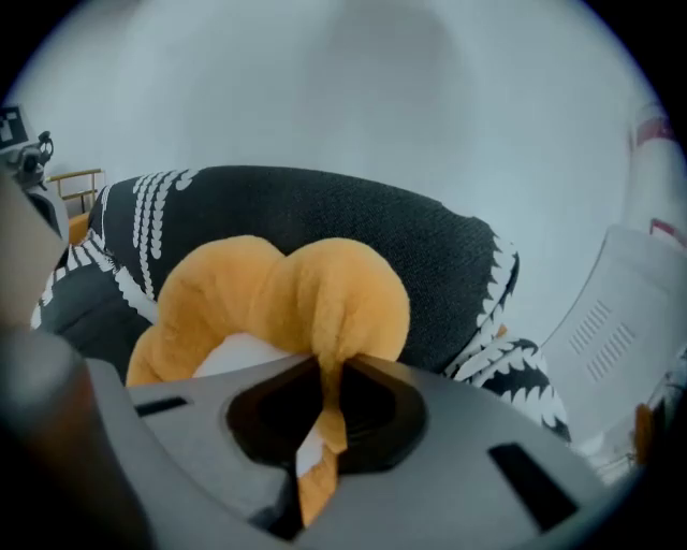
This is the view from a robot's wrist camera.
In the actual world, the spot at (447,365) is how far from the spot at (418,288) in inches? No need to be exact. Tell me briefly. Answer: approx 4 inches
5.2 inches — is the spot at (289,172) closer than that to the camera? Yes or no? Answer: no
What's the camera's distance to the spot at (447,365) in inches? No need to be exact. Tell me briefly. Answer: It's roughly 6 inches from the lens.
